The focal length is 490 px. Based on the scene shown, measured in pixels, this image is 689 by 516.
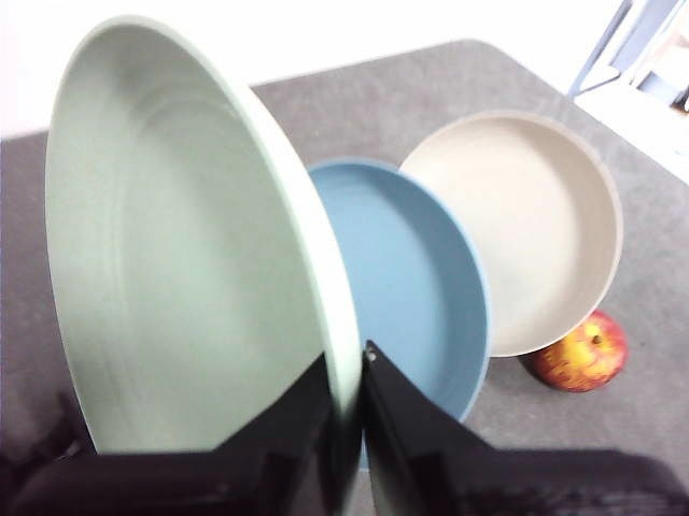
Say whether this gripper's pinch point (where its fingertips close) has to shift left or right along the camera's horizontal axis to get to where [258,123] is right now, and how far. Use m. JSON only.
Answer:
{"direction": "left", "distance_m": 0.020}

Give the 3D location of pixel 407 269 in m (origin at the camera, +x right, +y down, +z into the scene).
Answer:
(0.036, 0.007, 0.317)

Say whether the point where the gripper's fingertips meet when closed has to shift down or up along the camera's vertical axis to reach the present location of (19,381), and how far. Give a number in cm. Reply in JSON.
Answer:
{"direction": "down", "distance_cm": 5.7}

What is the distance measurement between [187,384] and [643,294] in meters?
0.531

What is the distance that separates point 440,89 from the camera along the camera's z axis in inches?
28.57

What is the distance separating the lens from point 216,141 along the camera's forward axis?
15.9 cm

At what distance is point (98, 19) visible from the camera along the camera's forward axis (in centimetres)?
47.2

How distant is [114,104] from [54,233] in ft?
0.233

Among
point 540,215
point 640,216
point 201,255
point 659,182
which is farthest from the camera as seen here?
point 659,182

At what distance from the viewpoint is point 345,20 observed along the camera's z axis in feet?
2.172

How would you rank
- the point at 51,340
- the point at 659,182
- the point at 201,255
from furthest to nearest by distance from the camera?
1. the point at 659,182
2. the point at 51,340
3. the point at 201,255

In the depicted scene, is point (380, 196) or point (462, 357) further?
point (380, 196)

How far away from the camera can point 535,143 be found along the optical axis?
1.323ft

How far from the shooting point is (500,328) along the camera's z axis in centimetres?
41.2

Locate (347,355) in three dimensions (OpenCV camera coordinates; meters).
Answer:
(-0.001, 0.020, 0.100)

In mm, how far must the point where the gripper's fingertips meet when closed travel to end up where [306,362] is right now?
35

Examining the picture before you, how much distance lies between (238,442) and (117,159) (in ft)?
0.512

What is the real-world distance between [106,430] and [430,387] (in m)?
0.178

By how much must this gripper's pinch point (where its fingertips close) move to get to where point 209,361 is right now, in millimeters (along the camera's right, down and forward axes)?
(-58, 11, 71)

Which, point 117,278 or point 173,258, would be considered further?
point 117,278

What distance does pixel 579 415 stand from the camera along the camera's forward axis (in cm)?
43.5

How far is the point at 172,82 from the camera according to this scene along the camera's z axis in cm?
15.7

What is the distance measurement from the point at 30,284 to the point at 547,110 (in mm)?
727

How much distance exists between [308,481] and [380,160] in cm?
53.3

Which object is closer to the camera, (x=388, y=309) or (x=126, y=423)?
(x=126, y=423)

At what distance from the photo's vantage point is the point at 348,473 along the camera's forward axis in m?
0.109

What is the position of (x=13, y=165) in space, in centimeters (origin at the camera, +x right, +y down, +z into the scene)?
(-32.4, -9.0, 46.9)
